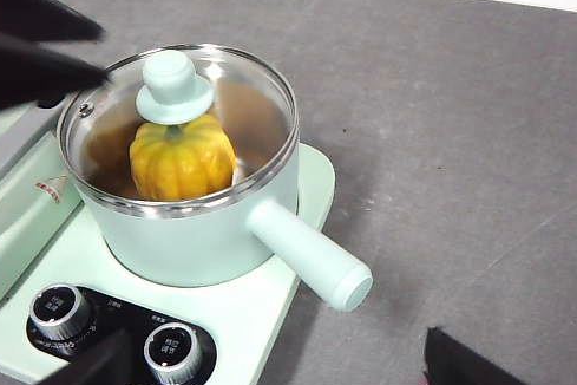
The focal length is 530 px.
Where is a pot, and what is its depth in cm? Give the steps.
Position in the image: (204, 240)
Edge pixels: (106, 241), (298, 158)
Size in pixels = √((298 - 106)² + (241 - 158)²) = 209 px
Actual size ≈ 14.2 cm
Distance = focal length × actual size / size in pixels = 530 × 14.2 / 209 = 36.0 cm
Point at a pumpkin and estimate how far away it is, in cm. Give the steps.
Position in the image: (181, 162)
Edge pixels: (131, 166), (233, 150)
Size in pixels = √((233 - 131)² + (166 - 150)²) = 103 px
Actual size ≈ 7.6 cm
Distance = focal length × actual size / size in pixels = 530 × 7.6 / 103 = 39.1 cm
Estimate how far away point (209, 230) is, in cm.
32.6
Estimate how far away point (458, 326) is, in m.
0.406
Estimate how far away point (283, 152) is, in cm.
32.7
